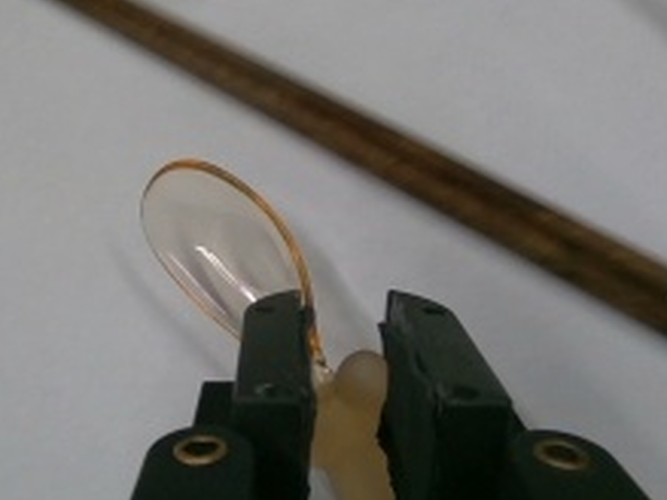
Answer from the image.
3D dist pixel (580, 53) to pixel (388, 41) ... 4.7 centimetres.
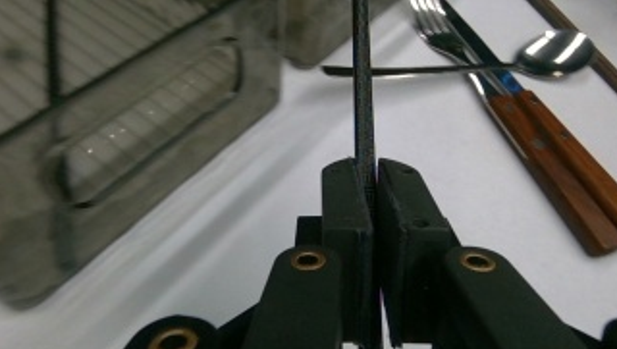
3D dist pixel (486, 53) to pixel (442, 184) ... 10.9 centimetres.
